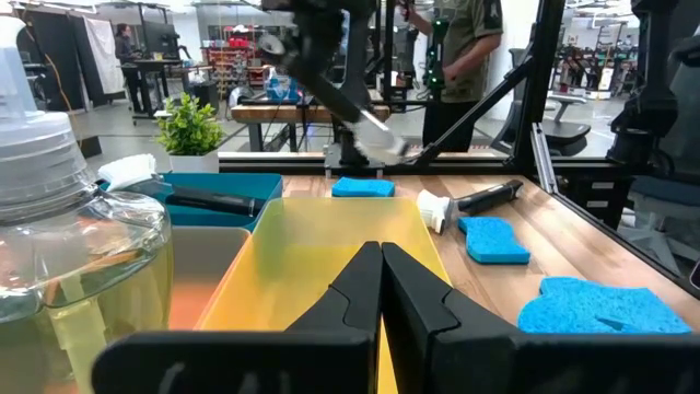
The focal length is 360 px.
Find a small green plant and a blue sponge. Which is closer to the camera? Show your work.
Small green plant: pixel (190, 137), depth ~ 69.9 cm
Blue sponge: pixel (582, 306), depth ~ 35.3 cm
Depths: 35.3 < 69.9
Answer: blue sponge
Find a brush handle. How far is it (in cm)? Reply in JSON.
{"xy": [244, 206], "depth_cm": 48.5}
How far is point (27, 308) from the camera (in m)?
0.18
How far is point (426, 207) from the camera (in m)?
0.53
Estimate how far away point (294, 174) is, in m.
0.82
